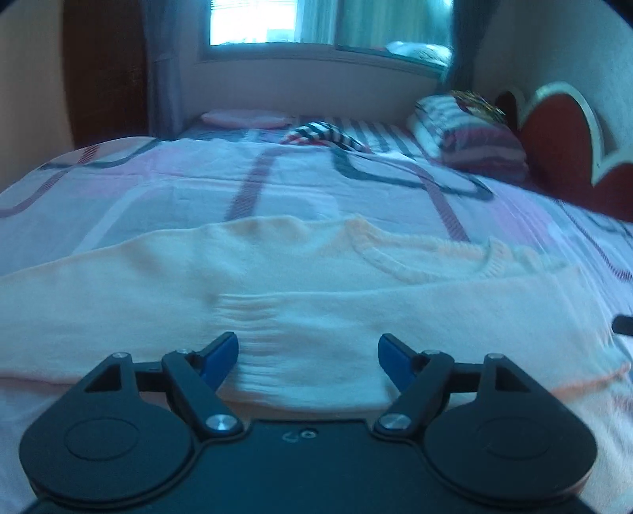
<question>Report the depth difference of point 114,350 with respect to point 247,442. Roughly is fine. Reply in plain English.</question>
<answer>Just about 96 mm.</answer>
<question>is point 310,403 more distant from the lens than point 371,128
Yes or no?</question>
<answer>No</answer>
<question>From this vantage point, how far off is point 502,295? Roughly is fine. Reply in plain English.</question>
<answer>Looks like 217 mm.</answer>
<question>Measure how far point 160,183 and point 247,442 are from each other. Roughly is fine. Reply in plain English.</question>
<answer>It comes to 345 mm.</answer>
